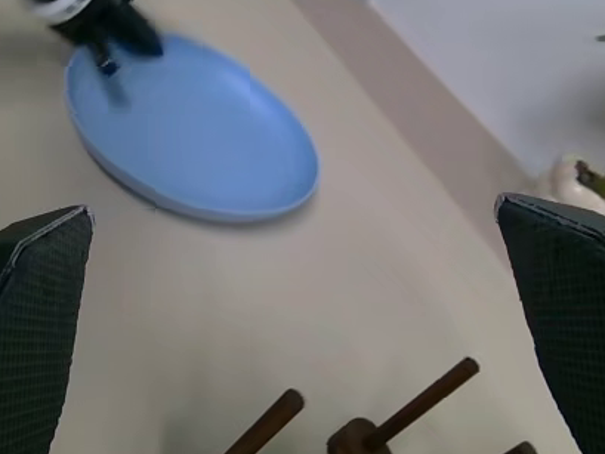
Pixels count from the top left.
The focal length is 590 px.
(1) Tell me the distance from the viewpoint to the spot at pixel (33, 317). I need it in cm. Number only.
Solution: 7.3
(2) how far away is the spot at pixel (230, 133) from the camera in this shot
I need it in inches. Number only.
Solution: 17.6
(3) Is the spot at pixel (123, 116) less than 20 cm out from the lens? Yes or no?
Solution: No.
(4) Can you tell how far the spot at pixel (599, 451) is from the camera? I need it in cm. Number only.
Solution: 8.1
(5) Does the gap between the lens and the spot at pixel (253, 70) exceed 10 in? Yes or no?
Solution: Yes.
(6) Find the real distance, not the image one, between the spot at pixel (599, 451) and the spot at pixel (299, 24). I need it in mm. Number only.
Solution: 671
